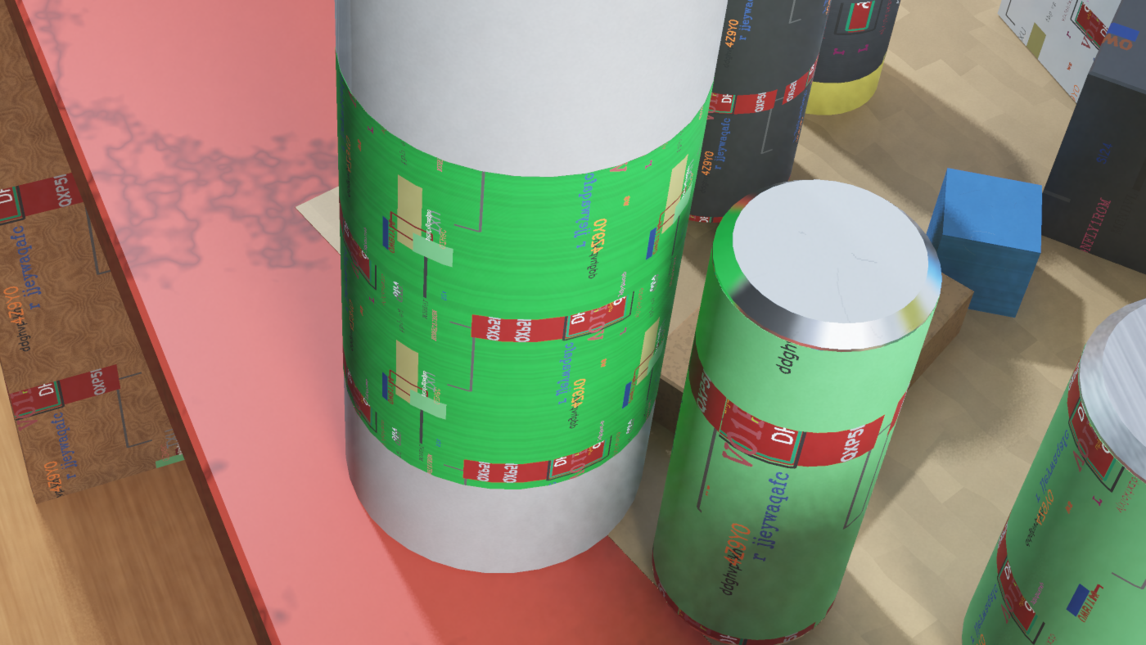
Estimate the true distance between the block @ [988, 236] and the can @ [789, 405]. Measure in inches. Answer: approximately 7.0 inches
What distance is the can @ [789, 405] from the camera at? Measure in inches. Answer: approximately 16.5 inches
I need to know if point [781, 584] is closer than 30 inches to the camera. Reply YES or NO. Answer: YES
